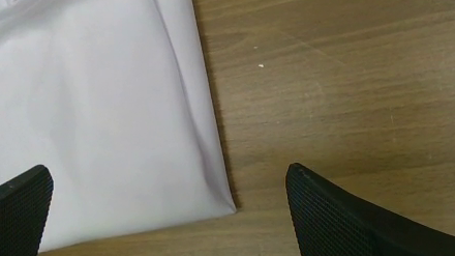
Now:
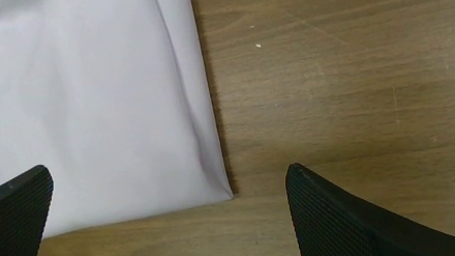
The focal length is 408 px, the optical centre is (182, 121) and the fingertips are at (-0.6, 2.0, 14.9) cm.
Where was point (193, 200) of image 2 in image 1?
[198, 214]
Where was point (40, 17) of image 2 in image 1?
[50, 35]
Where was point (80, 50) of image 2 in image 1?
[88, 67]
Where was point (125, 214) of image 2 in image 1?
[130, 226]
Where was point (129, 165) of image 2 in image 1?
[134, 178]
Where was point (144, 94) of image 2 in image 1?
[150, 110]
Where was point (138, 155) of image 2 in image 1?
[142, 169]
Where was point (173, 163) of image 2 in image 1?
[177, 176]
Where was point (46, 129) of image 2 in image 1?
[53, 142]
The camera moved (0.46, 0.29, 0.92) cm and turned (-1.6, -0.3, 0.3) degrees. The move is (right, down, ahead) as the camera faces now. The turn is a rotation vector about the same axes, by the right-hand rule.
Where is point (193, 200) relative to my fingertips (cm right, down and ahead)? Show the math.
In image 1: (198, 214)
Lens distortion: small
With the camera's turn undone = (198, 214) rotated by (1.6, 0.3, -0.3) degrees = (200, 202)
Disparity in x = 200 - 193 = 7 px, too small to triangulate
Estimated depth ≈ 23.2 cm
Right of the camera = (x - centre x) * depth / focal length = (193 - 182) * 23.2 / 408 = 0.6 cm
Down from the camera = (y - centre y) * depth / focal length = (200 - 121) * 23.2 / 408 = 4.5 cm
From the fingertips = (right, down, depth) - fingertips = (0.6, 4.5, 23.2) - (-0.6, 2.0, 14.9) = (1.2, 2.5, 8.3) cm
Would closing now pinch that exact spot? no
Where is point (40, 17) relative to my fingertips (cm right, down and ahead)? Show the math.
In image 1: (50, 35)
Lens distortion: small
With the camera's turn undone = (50, 35) rotated by (1.6, 0.3, -0.3) degrees = (51, 24)
Disparity in x = 51 - 40 = 11 px
Pixels from centre = 51 - 182 = -131 px
Depth = (focal length * move right - pixels from centre * move ahead) / disparity = (408 * 0.46 - (-131) * 0.92) / 11 = (187.68 - (-120.52)) / 11 = 308.2 / 11 = 28.0 cm
Right of the camera = (x - centre x) * depth / focal length = (40 - 182) * 28.0 / 408 = -9.7 cm
Down from the camera = (y - centre y) * depth / focal length = (17 - 121) * 28.0 / 408 = -7.1 cm
From the fingertips = (right, down, depth) - fingertips = (-9.7, -7.1, 28.0) - (-0.6, 2.0, 14.9) = (-9.1, -9.1, 13.1) cm
Would closing now pinch that exact spot? no
